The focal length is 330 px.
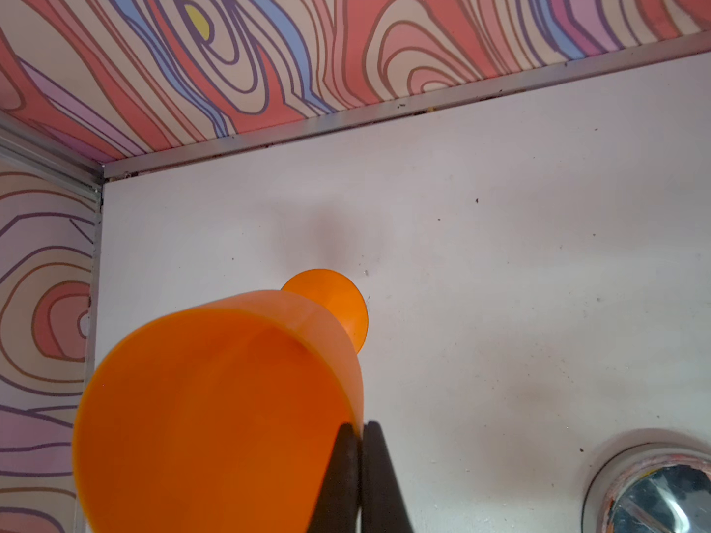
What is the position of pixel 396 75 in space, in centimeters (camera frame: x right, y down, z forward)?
(4.7, -20.6, 37.6)

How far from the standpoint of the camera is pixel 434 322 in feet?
1.103

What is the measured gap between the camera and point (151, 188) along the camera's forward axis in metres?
0.423

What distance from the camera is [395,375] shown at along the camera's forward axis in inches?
13.10

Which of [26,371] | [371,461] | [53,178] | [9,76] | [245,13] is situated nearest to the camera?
[371,461]

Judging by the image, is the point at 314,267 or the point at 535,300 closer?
the point at 535,300

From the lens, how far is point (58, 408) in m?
0.406

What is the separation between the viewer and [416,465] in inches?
12.40

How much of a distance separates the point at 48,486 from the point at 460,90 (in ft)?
2.135

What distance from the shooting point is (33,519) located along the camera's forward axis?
0.365 m

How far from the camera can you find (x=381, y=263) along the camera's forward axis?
35.7 cm

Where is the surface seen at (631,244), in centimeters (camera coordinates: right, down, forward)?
(26.6, -2.0, 32.0)

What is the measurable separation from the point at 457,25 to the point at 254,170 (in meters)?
0.266

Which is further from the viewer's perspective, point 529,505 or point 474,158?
point 474,158

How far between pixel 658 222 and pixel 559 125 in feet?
0.427

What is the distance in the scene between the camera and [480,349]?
1.065 ft

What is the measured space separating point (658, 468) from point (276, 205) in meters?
0.422

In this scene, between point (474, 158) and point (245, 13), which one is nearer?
point (245, 13)

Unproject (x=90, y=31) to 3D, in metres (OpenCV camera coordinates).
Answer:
(-0.238, -0.197, 0.288)

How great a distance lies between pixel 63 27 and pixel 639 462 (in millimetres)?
603

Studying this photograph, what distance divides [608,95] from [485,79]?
0.128 meters

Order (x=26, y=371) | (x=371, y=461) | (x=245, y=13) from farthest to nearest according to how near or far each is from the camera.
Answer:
(x=26, y=371) > (x=245, y=13) > (x=371, y=461)

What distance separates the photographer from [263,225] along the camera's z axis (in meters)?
0.389
